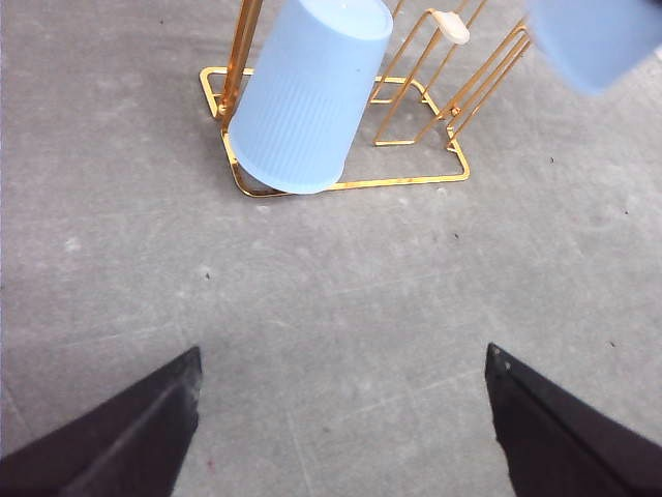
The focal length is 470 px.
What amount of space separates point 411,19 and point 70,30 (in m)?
0.367

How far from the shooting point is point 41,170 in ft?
0.976

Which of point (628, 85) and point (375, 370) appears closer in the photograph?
point (375, 370)

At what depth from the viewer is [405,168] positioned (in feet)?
1.406

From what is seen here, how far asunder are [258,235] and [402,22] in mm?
359

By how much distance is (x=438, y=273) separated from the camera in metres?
0.379

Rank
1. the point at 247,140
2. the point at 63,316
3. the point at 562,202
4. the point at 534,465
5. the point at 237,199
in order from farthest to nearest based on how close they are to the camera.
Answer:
the point at 562,202
the point at 237,199
the point at 247,140
the point at 63,316
the point at 534,465

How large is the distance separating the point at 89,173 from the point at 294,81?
0.507 feet

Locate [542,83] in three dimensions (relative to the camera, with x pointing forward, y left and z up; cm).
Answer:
(60.9, -25.5, 21.2)

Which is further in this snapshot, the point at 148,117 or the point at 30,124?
the point at 148,117

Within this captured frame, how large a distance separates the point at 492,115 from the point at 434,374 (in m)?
0.324

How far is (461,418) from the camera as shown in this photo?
0.321m

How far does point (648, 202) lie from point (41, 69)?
620 mm

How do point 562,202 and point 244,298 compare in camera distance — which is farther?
point 562,202

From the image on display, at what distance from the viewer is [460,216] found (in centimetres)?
42.4

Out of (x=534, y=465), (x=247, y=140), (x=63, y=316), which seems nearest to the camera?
(x=534, y=465)

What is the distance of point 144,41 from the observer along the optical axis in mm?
386

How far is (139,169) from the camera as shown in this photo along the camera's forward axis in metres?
0.324

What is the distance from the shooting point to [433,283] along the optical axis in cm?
37.3

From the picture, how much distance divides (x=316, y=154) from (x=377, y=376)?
15.0 cm

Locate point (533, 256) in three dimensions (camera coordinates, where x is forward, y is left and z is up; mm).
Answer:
(433, -174, -8)

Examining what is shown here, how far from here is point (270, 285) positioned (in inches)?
12.50

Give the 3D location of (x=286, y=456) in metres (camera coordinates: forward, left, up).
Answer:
(0.267, 0.033, -0.118)
